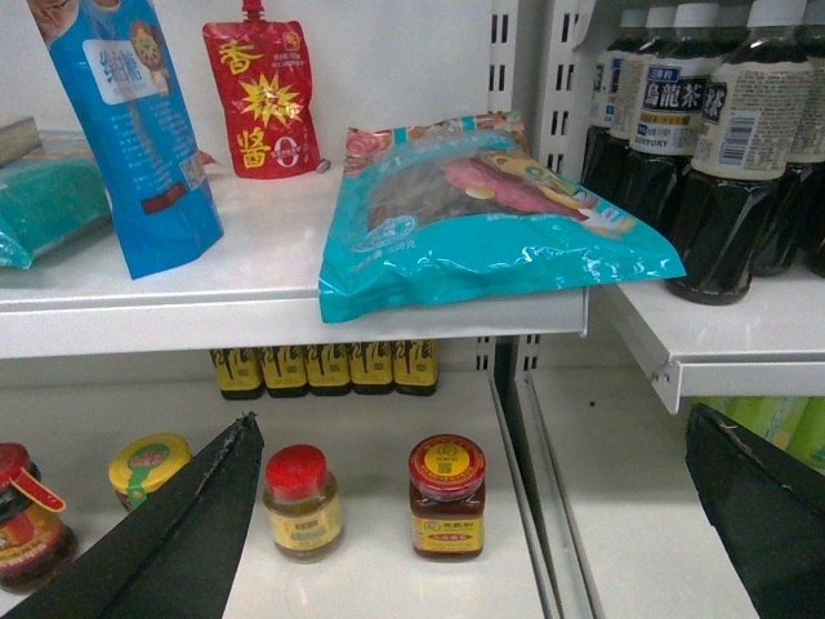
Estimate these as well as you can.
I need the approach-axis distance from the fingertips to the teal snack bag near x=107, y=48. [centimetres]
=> 26.3
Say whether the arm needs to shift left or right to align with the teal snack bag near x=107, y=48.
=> left
